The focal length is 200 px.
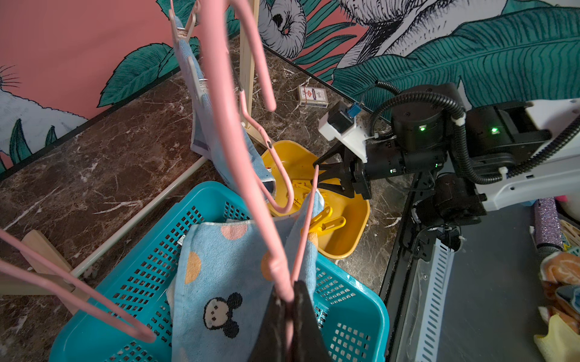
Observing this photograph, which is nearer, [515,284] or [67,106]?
[67,106]

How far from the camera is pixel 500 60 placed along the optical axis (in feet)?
1.570

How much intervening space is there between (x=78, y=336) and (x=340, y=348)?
1.107 feet

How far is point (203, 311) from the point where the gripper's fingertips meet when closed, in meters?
0.264

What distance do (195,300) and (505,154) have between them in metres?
0.444

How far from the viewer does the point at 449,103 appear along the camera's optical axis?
0.719 ft

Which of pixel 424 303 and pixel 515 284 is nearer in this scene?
pixel 424 303

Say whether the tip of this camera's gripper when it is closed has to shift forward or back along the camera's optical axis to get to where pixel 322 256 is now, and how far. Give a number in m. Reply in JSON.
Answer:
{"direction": "forward", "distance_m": 0.211}

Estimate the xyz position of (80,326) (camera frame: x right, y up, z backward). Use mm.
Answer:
(-236, -164, -233)

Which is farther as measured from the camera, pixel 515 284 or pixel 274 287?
pixel 515 284

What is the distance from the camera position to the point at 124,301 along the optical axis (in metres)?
0.274

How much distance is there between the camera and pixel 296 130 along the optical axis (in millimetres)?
559

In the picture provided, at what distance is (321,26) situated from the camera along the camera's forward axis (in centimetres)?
64.4

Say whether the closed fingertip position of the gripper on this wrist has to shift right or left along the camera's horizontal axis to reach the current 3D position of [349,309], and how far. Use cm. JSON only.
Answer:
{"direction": "right", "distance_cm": 10.6}

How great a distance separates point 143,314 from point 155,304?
0.058 ft

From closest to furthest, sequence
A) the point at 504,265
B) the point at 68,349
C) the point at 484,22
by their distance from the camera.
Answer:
the point at 68,349
the point at 484,22
the point at 504,265

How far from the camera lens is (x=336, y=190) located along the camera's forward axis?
0.360m

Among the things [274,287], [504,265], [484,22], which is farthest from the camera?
[504,265]

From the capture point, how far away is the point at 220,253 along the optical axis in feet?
1.030

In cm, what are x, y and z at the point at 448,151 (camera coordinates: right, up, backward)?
(22.1, 3.0, -27.3)

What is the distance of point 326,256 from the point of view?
0.362 meters

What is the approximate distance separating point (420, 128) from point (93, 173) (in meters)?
0.571

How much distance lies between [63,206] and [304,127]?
535 millimetres

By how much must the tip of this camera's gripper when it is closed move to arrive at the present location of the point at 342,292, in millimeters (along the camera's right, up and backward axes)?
(90, -120, -221)

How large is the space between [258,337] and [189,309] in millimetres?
291

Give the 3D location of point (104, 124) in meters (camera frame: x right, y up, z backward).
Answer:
(-0.408, 0.108, -0.458)

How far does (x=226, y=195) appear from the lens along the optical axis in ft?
1.081
